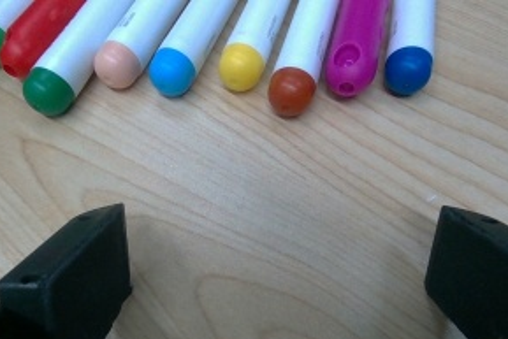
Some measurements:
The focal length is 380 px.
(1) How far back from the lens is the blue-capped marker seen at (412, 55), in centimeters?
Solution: 12.3cm
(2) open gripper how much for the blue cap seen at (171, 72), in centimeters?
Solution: 1.4cm
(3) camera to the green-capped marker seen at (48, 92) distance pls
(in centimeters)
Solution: 12.0cm
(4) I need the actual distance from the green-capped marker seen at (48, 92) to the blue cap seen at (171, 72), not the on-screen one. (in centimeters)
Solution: 3.9cm
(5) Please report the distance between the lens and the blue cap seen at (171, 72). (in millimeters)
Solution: 123mm
